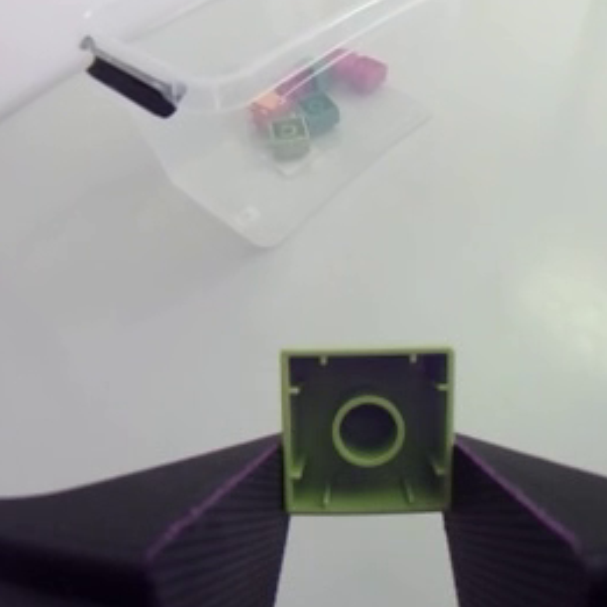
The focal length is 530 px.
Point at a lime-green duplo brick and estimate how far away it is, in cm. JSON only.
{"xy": [366, 398], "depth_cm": 10.0}
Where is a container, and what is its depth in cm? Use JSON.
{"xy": [231, 43], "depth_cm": 41.6}
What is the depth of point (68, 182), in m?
0.45
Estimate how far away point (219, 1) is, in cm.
38.0
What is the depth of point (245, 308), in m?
0.38
